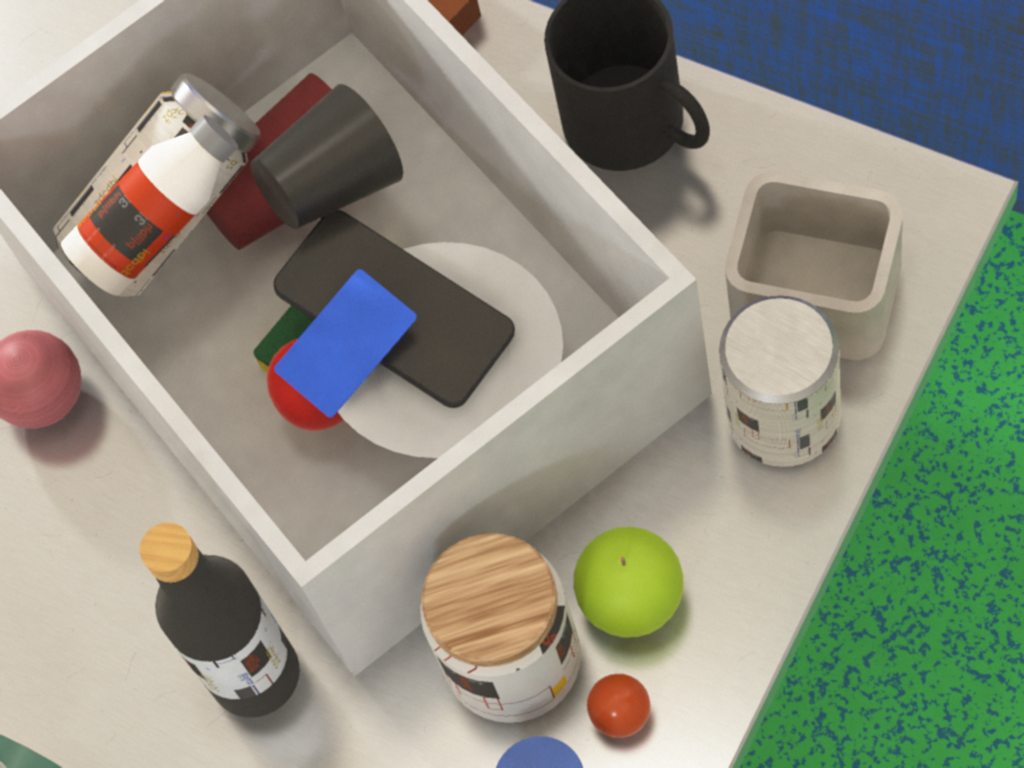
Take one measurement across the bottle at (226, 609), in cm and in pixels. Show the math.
Physical size ≈ 5.9 cm
Edges: (173, 645), (256, 590)
Apparent size = √((256 - 173)² + (645 - 590)²) = 100 px
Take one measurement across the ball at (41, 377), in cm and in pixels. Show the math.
Physical size ≈ 6.5 cm
Edges: (41, 330), (41, 427)
Apparent size = 427 - 330 = 97 px
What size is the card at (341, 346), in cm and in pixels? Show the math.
Physical size ≈ 8.5 cm
Edges: (302, 393), (388, 292)
Apparent size = √((388 - 302)² + (393 - 292)²) = 133 px
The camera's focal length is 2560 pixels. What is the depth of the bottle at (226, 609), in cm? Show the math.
Distance = focal length × physical size / apparent size = 2560 × 5.9 / 100 = 151.0 cm
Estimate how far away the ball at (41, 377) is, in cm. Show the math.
Distance = focal length × physical size / apparent size = 2560 × 6.5 / 97 = 171.5 cm
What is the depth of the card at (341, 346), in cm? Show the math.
Distance = focal length × physical size / apparent size = 2560 × 8.5 / 133 = 163.6 cm
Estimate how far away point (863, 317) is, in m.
1.633
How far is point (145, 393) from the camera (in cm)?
155.6
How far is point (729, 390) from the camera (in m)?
1.597
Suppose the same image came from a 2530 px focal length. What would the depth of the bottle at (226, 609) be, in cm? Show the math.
Distance = focal length × physical size / apparent size = 2530 × 5.9 / 100 = 149.3 cm
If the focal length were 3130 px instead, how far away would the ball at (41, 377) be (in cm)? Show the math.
Distance = focal length × physical size / apparent size = 3130 × 6.5 / 97 = 209.7 cm
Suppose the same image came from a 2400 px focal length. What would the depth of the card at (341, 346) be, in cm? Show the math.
Distance = focal length × physical size / apparent size = 2400 × 8.5 / 133 = 153.4 cm
